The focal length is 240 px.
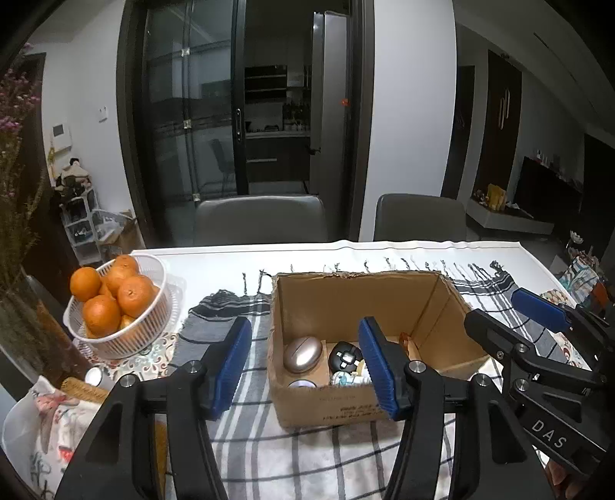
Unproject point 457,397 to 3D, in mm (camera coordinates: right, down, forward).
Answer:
(59, 52, 65)

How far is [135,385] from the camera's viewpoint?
0.205ft

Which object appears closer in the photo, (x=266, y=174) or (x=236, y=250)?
(x=236, y=250)

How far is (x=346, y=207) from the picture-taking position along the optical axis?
1579 millimetres

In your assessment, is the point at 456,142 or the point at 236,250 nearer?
the point at 236,250

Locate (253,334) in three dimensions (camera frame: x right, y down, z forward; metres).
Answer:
(-0.088, 0.124, 0.382)

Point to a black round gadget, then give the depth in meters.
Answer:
[343, 355], 0.317 meters

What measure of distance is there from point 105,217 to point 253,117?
8.479ft

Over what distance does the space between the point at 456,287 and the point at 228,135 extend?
4.518ft

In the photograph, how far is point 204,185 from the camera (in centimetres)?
139.6

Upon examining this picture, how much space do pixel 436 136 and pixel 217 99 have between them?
4.464 ft

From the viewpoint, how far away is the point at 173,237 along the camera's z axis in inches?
63.14

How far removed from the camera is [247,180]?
1393 millimetres

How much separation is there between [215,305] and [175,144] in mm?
1301

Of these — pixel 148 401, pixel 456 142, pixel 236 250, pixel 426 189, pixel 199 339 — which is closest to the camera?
pixel 148 401

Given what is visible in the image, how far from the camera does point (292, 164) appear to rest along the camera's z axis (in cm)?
307.9

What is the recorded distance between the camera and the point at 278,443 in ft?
0.771

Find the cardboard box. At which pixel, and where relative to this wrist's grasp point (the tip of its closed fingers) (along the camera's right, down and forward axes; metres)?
(346, 403), offset (0.039, 0.099, 0.061)

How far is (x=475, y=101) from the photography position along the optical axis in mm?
1714
